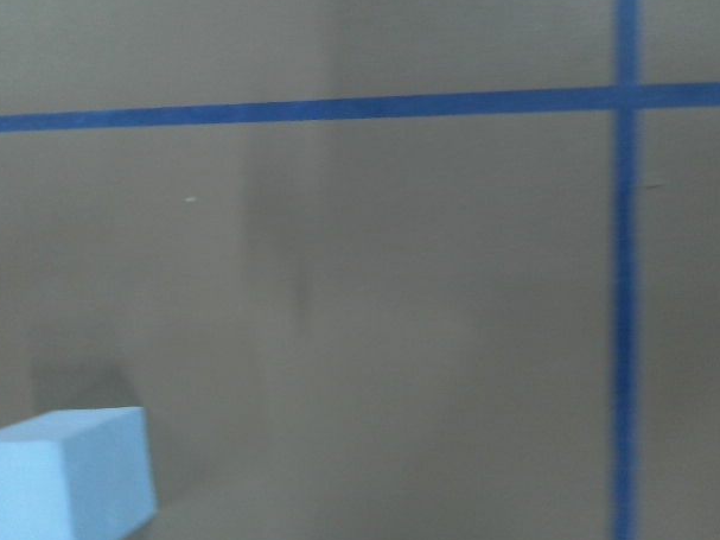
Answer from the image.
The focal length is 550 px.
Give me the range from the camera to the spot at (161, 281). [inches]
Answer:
10.9 inches
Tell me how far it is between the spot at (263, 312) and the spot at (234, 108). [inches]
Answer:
4.0 inches
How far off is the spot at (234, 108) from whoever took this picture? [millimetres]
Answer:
268 millimetres
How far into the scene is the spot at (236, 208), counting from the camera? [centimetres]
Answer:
26.6 centimetres
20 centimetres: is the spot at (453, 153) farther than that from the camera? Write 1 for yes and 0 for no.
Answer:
1
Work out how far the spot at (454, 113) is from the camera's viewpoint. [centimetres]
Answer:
24.1 centimetres
